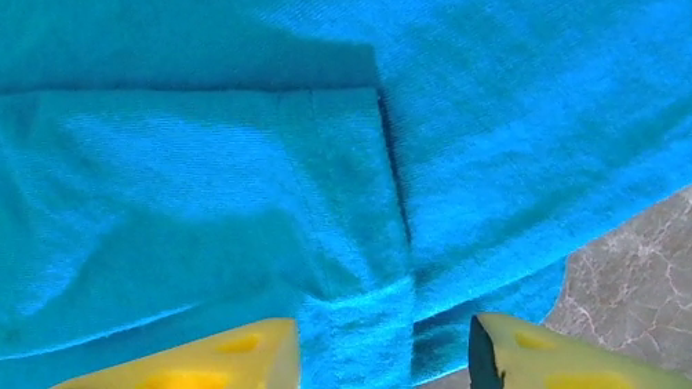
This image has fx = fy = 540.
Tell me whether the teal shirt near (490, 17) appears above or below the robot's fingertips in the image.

above

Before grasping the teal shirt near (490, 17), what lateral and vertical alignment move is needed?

right: 0.8 in, up: 2.0 in

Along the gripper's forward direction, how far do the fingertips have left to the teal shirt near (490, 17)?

1.0 in

